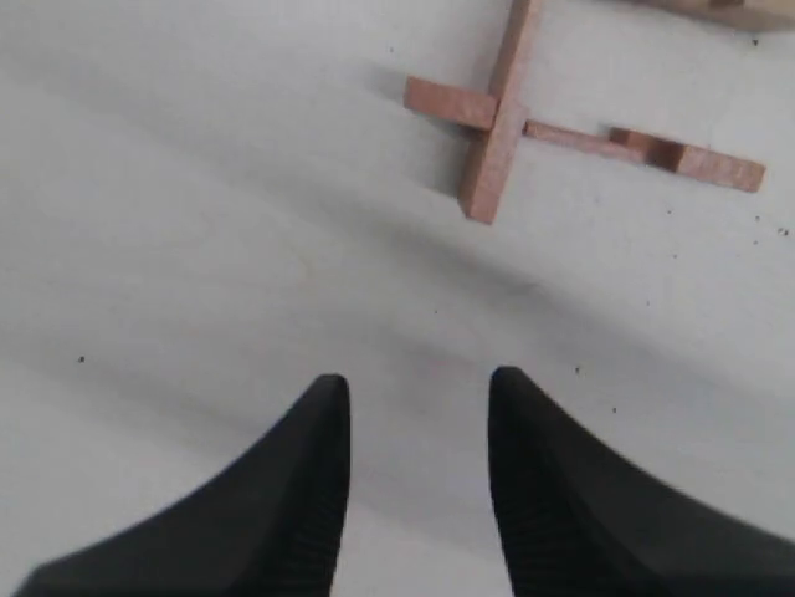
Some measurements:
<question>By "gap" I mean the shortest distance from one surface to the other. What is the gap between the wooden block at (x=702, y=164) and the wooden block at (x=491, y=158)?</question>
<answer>Approximately 0.026 metres</answer>
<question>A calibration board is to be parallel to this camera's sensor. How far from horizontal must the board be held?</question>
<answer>Approximately 20°</answer>
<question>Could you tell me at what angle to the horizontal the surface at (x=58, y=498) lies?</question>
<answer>Approximately 0°</answer>
